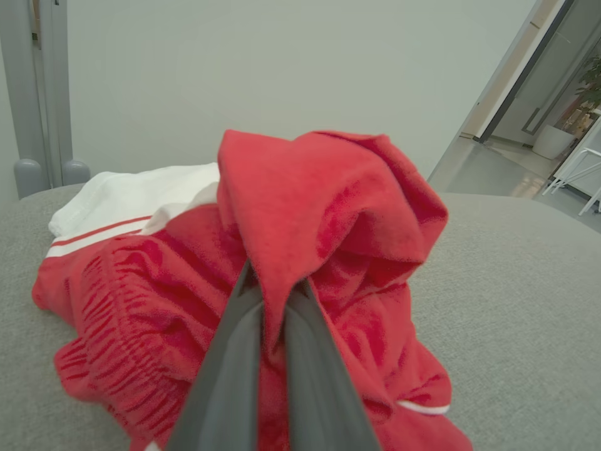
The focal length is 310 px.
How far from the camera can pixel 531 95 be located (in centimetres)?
379.9

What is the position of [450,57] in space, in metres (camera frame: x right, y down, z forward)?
(0.345, -0.390, 0.749)

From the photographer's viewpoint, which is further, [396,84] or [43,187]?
[396,84]

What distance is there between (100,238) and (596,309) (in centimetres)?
51.9

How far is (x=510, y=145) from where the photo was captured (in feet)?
13.806

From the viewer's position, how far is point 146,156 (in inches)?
21.05

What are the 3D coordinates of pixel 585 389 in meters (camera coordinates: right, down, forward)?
(0.225, 0.130, 0.261)

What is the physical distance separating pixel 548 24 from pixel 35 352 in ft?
14.662

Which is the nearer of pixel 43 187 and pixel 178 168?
pixel 178 168

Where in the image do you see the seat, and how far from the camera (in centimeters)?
[537, 301], 34.8 centimeters

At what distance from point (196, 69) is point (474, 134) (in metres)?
4.028

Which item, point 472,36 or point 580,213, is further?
point 580,213

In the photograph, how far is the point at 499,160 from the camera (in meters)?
3.518

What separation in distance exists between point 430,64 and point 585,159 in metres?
3.183

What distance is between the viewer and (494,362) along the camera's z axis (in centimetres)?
24.6

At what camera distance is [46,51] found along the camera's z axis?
14.85 inches

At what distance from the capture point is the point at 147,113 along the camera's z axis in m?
0.492

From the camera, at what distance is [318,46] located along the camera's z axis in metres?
0.575
